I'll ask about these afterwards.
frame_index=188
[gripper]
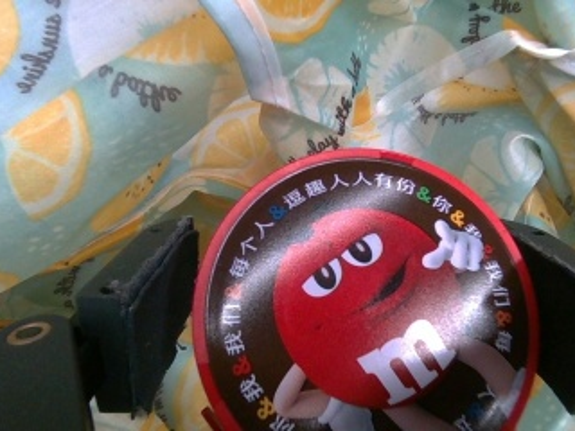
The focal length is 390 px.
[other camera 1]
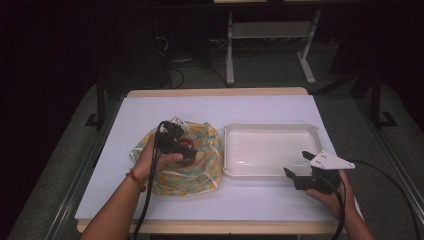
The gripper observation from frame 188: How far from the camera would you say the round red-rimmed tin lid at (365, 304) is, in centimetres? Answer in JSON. {"estimate_cm": 6.8}
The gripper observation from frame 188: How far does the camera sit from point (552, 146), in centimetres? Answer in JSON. {"estimate_cm": 11.1}
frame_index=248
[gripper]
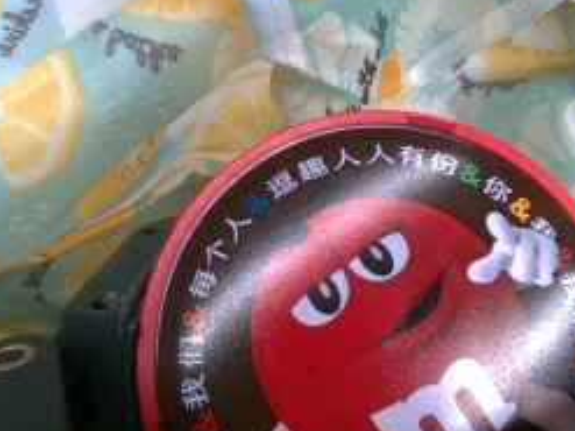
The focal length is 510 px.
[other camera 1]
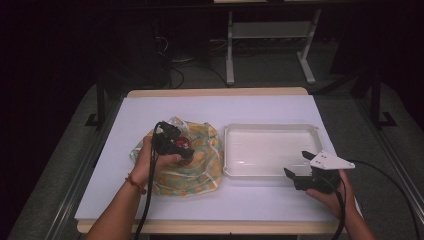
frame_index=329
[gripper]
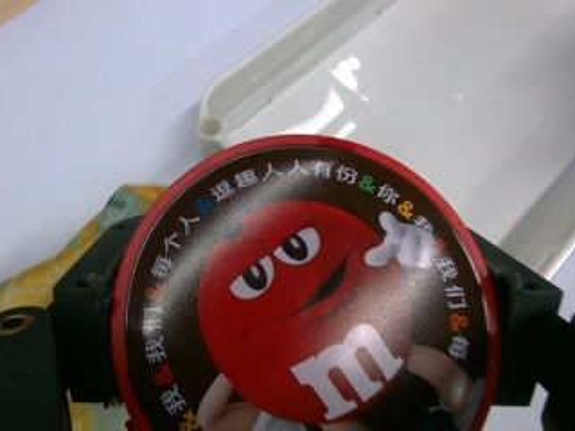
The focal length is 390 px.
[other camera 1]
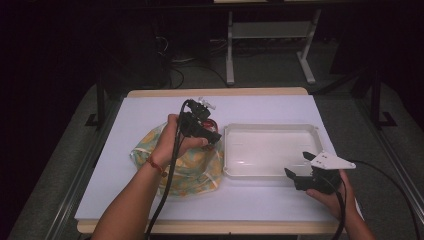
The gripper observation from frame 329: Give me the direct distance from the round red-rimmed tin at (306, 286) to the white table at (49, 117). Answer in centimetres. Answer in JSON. {"estimate_cm": 27.2}
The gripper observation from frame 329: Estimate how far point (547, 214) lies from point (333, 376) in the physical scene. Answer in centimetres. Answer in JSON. {"estimate_cm": 24.8}
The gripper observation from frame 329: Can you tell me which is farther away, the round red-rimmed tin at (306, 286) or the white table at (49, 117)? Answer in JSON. {"estimate": "white table"}
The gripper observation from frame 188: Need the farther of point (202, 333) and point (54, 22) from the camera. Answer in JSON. {"estimate": "point (54, 22)"}
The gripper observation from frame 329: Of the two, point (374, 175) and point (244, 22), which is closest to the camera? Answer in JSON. {"estimate": "point (374, 175)"}
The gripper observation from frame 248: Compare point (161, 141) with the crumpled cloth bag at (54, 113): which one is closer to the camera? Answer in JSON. {"estimate": "crumpled cloth bag at (54, 113)"}
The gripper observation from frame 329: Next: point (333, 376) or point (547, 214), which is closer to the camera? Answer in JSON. {"estimate": "point (333, 376)"}
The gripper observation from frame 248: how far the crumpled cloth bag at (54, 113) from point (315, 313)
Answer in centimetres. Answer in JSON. {"estimate_cm": 6.2}
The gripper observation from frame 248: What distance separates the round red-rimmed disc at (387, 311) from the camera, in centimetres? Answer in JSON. {"estimate_cm": 6.8}
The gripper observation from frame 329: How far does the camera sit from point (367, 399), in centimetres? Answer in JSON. {"estimate_cm": 6.8}
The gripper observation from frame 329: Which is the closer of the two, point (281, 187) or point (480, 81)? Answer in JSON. {"estimate": "point (281, 187)"}
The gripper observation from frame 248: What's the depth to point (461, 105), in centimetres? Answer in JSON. {"estimate_cm": 16.2}
